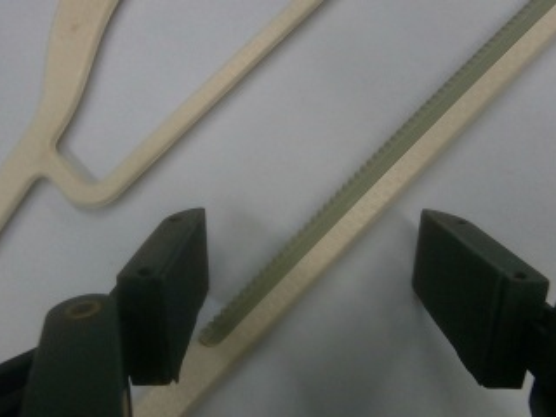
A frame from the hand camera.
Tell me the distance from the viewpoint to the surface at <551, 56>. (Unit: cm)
11.3 cm
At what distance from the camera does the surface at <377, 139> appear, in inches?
4.4 in
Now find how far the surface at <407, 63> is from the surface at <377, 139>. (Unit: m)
0.026 m
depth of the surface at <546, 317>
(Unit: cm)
6.3 cm
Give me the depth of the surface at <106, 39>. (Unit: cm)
12.0 cm
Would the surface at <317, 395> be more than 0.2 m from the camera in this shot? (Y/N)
N
